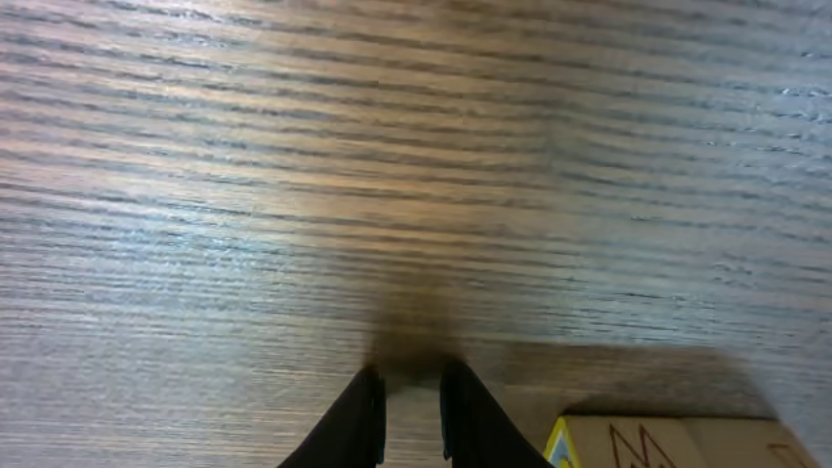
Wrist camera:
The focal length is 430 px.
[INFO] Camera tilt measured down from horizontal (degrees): 59°
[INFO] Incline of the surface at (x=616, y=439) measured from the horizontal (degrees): 88°
